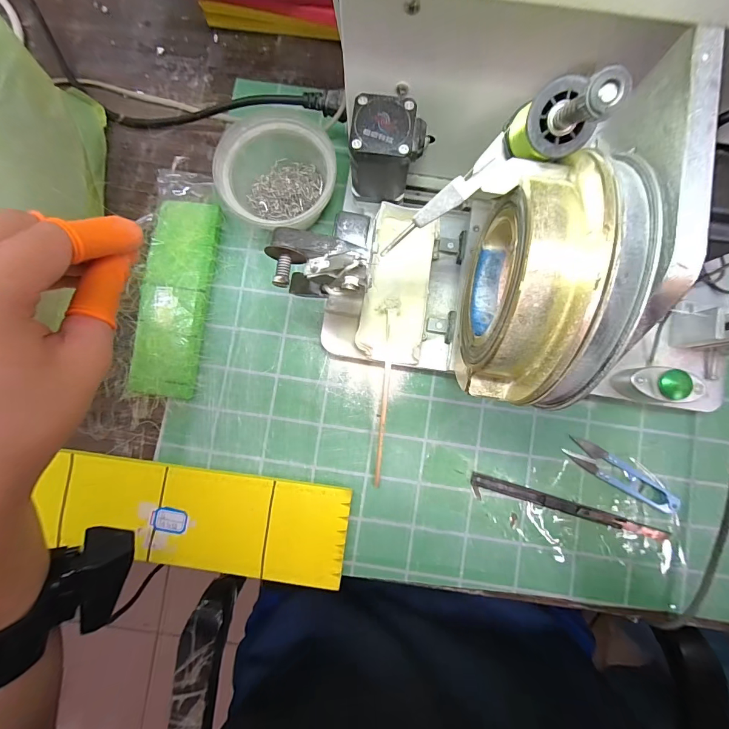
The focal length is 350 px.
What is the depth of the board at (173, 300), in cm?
32.6
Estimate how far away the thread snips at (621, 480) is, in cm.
31.0
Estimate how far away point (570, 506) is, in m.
0.307
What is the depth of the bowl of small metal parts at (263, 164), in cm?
31.5
